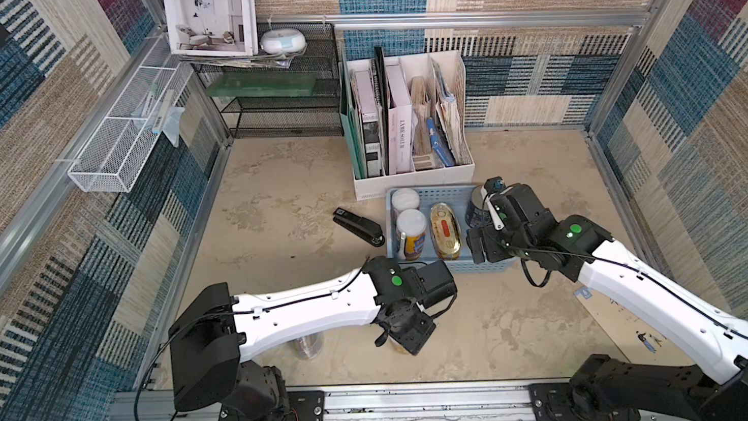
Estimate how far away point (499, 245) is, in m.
0.699
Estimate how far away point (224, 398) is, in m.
0.450
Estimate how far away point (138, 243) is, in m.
0.856
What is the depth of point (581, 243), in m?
0.532
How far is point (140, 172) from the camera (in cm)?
70.1
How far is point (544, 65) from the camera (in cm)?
110.4
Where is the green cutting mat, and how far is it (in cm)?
(230, 84), 99.4 cm
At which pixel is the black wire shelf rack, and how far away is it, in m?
(306, 95), 0.962 m
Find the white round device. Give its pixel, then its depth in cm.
(274, 40), 89.7 cm
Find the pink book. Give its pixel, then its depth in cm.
(399, 93), 96.4 cm
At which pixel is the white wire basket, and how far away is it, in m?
(108, 161), 0.711 m
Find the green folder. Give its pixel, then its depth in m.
(352, 124), 0.867 m
